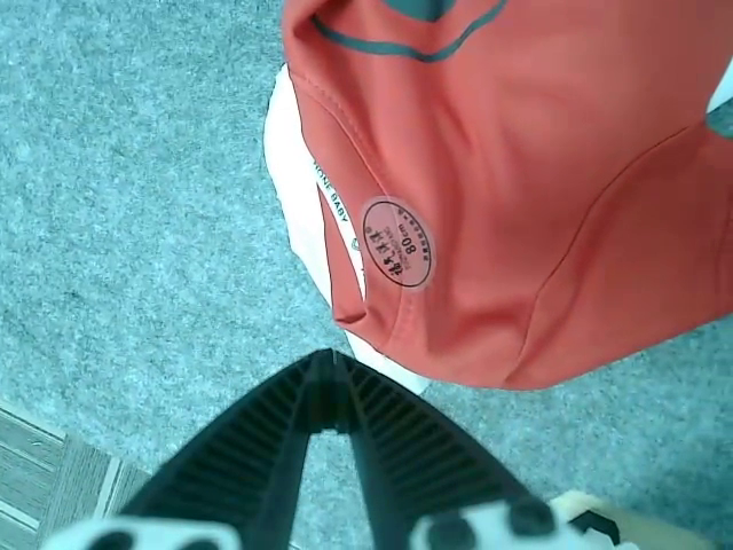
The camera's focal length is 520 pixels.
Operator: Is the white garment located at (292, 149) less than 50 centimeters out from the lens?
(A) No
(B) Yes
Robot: (B) Yes
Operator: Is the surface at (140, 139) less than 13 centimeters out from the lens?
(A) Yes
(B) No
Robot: (B) No
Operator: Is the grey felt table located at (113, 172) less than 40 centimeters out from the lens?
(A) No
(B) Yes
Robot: (B) Yes
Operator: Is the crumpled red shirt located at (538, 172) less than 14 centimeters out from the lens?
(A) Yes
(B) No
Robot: (B) No
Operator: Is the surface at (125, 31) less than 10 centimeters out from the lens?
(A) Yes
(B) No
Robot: (B) No
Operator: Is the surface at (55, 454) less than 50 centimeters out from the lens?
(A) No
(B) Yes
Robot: (A) No
